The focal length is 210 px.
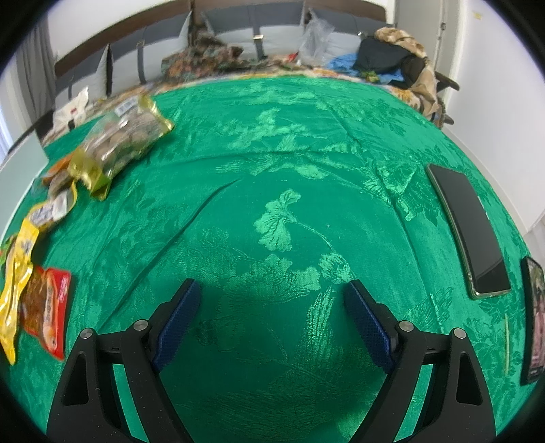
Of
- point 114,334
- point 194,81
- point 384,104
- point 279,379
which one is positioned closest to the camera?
point 114,334

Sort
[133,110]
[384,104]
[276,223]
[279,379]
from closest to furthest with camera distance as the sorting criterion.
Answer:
[279,379] → [276,223] → [133,110] → [384,104]

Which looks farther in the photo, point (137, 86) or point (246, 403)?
point (137, 86)

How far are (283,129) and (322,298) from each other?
0.197 meters

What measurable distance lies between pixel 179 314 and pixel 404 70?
129.7 centimetres

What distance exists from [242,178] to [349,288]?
0.123 metres

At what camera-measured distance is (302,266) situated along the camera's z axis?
12.7 cm

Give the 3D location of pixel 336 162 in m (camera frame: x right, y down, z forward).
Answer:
(0.064, -0.061, 0.190)

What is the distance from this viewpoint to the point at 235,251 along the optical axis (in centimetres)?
13.4

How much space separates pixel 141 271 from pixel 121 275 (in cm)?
1.8

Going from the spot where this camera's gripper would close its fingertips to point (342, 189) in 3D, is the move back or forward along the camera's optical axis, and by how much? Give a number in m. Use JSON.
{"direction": "forward", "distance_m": 0.037}

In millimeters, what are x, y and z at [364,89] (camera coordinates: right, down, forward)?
(226, -322, 384)

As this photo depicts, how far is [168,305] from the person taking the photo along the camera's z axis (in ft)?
0.274

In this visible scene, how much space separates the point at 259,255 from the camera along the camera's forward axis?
13.2 centimetres

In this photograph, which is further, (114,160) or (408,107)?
(408,107)

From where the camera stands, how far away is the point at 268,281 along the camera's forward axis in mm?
121

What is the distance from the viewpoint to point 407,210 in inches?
5.96

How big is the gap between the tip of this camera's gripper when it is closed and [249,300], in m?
0.020

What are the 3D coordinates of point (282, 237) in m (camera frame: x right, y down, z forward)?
(0.009, 0.008, 0.140)

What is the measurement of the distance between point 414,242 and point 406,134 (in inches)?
8.14

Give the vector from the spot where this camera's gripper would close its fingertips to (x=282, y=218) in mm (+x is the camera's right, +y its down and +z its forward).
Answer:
(8, -42, 21)

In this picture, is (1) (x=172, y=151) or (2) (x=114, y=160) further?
(1) (x=172, y=151)

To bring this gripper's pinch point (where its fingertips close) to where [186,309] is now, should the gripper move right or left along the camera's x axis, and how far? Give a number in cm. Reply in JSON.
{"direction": "left", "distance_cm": 4.2}

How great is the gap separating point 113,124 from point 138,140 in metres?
0.039

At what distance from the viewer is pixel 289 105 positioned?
0.933 feet

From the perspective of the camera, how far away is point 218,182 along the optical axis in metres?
0.174

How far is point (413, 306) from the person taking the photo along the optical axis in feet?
0.343
